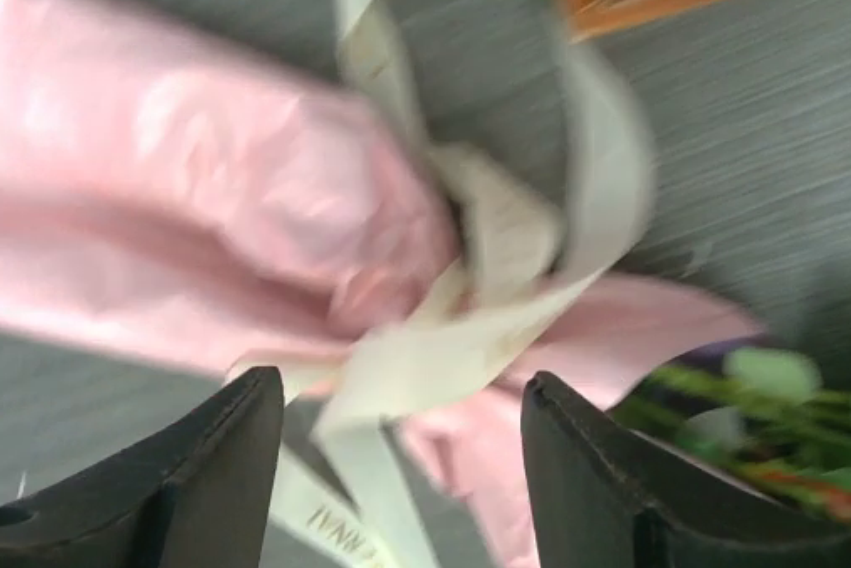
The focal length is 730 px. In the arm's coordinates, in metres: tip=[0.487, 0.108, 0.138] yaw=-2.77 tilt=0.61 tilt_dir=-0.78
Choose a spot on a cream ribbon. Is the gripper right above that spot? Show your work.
Cream ribbon: at (427, 362)
Where the gripper would land: (469, 278)
Gap right in the picture ~ -0.006 m
Gap up in the picture ~ -0.016 m
Picture right, in the arm's axes = (cos(yaw), sin(yaw)) = (cos(-2.77), sin(-2.77)) = (-0.932, -0.363)
Picture up, in the arm's axes = (-sin(yaw), cos(yaw)) = (0.363, -0.932)
Move = gap right * picture right + gap up * picture up = -0.006 * (-0.932, -0.363) + (-0.016) * (0.363, -0.932) = (0.000, 0.017) m
New position = tip + move = (0.487, 0.108) + (0.000, 0.017) = (0.487, 0.125) m
Distance to move = sqrt(0.000**2 + 0.017**2) = 0.017 m
Lined up (within 0.02 m)? 0.017 < 0.02, so yes
